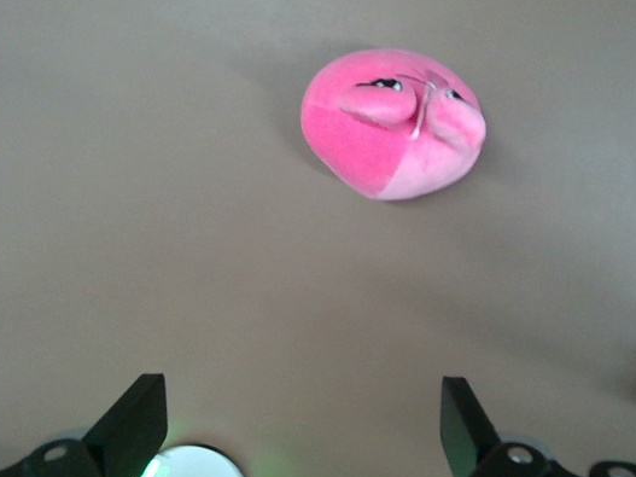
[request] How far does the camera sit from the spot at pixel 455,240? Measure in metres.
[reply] The spot at pixel 455,240 sits about 0.583 metres away.
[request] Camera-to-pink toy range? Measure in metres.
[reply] Somewhere near 0.395 metres.
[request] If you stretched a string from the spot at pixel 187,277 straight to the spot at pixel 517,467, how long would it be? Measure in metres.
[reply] I get 0.581 metres.
